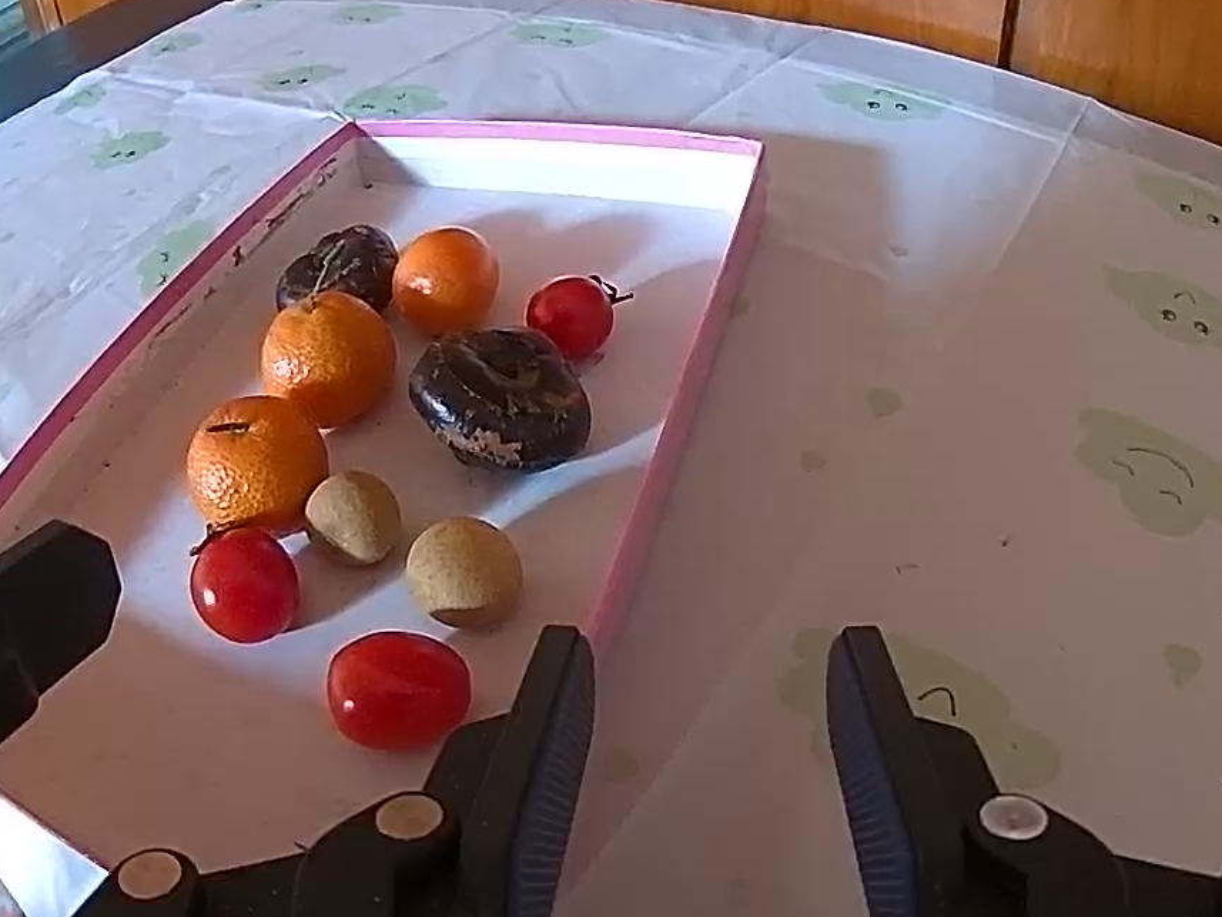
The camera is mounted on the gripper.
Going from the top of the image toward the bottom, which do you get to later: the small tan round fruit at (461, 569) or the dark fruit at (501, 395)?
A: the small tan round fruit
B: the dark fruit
A: the small tan round fruit
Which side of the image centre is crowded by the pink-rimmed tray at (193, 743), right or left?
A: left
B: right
A: left
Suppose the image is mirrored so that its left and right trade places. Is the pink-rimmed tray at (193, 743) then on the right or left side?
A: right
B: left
A: right
